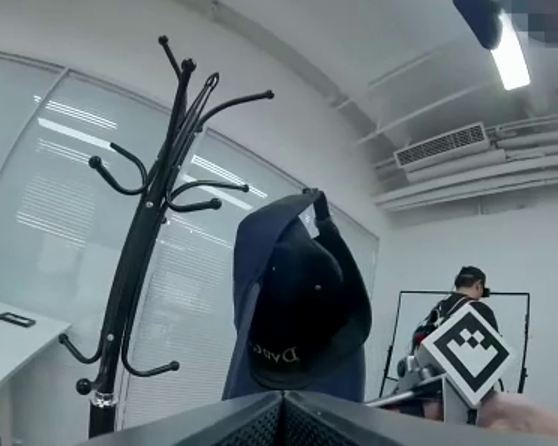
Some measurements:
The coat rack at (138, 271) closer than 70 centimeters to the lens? yep
